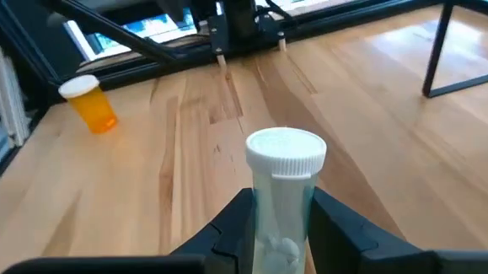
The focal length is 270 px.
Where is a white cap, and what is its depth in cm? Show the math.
Location: (286, 150)
Endpoints: (246, 153), (325, 153)
Apparent span = 325 - 246 = 79 px
True span ~ 2.6 cm
Distance from the camera = focal length * true span / apparent span = 270 * 2.6 / 79 = 8.9 cm
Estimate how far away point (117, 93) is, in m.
0.450
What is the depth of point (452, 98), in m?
0.292
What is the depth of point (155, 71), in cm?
46.0
